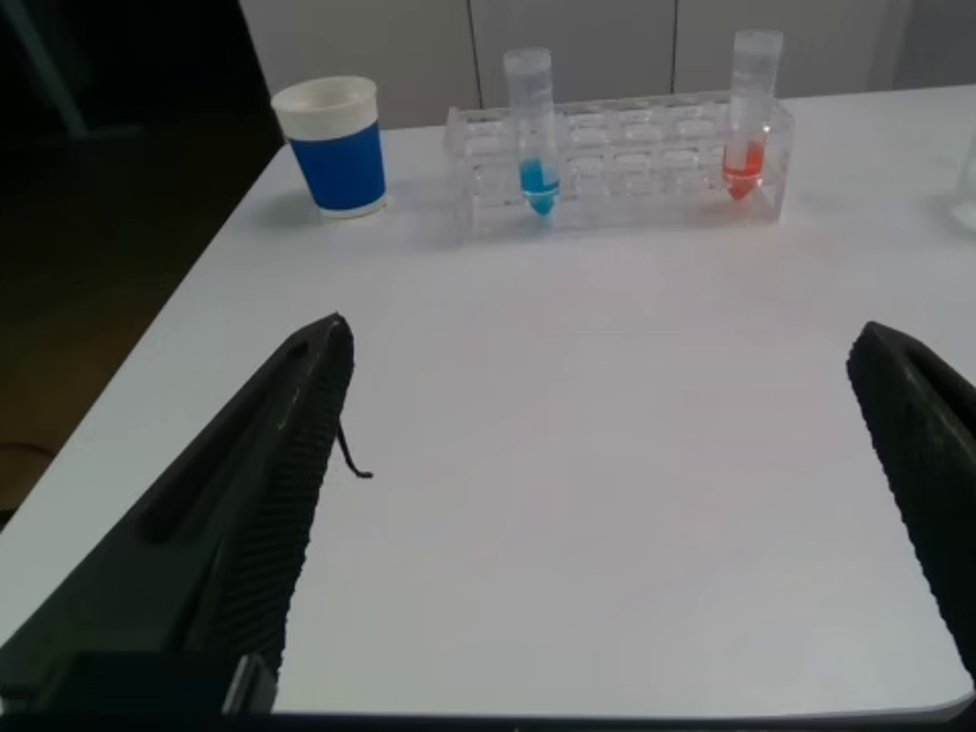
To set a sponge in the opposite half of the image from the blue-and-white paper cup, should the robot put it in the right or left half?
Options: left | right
right
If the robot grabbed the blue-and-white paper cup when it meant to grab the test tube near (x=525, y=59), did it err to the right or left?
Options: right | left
left
